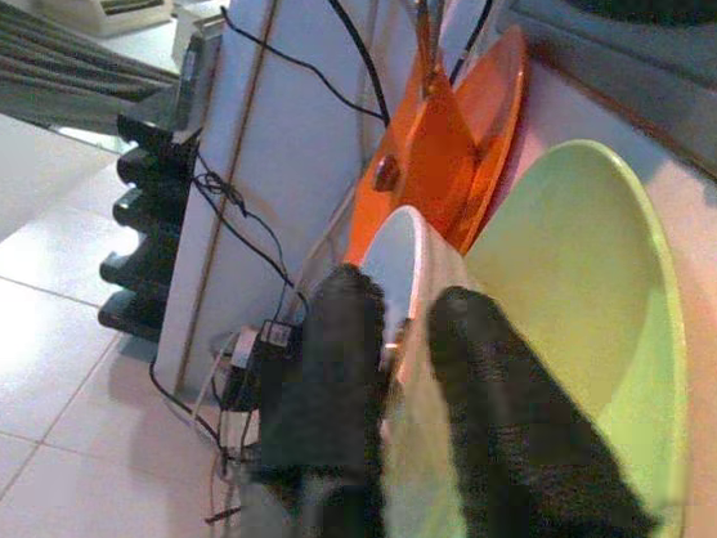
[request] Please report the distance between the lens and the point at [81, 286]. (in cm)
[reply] 88.4
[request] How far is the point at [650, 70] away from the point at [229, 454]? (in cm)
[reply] 65.1
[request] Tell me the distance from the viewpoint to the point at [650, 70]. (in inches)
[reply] 7.4
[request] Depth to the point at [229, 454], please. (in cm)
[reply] 68.2
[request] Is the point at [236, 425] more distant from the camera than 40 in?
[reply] No
